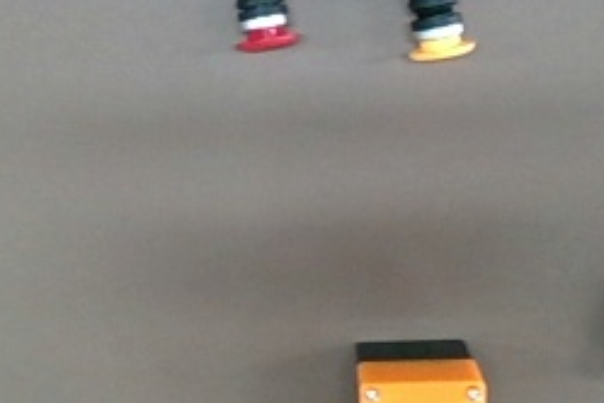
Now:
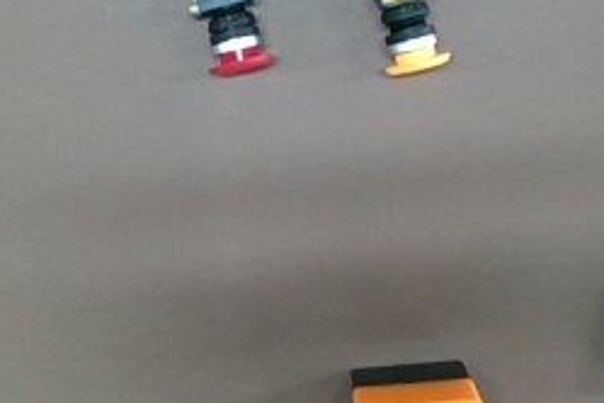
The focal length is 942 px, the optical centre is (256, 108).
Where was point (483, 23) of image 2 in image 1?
[510, 13]
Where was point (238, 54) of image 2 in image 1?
[265, 32]
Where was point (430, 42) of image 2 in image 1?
[456, 31]
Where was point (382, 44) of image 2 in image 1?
[407, 29]
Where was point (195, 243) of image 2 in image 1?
[211, 214]
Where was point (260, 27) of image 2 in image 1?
[288, 6]
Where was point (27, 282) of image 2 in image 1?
[44, 243]
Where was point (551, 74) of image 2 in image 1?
[572, 67]
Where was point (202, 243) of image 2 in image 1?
[218, 214]
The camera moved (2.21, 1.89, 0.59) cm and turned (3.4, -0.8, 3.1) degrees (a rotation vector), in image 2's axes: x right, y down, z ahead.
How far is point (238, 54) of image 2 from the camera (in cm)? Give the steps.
In image 1: (265, 32)
Lens distortion: small
With the camera's turn undone = (265, 32) rotated by (-3.4, 0.8, -3.1) degrees = (276, 87)
Shift in x = 276 - 238 = 38 px
Pixels from centre = 276 - 256 = 20 px
Depth = (focal length * move right - pixels from centre * move ahead) / shift = (942 * 2.21 - 20 * 0.59) / 38 = (2081.82 - 11.8) / 38 = 2070.02 / 38 = 54.5 cm
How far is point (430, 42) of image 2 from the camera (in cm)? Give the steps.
In image 1: (456, 31)
Lens distortion: small
With the camera's turn undone = (456, 31) rotated by (-3.4, 0.8, -3.1) degrees = (466, 76)
Shift in x = 466 - 430 = 36 px
Pixels from centre = 466 - 256 = 210 px
Depth = (focal length * move right - pixels from centre * move ahead) / shift = (942 * 2.21 - 210 * 0.59) / 36 = (2081.82 - 123.9) / 36 = 1957.92 / 36 = 54.4 cm
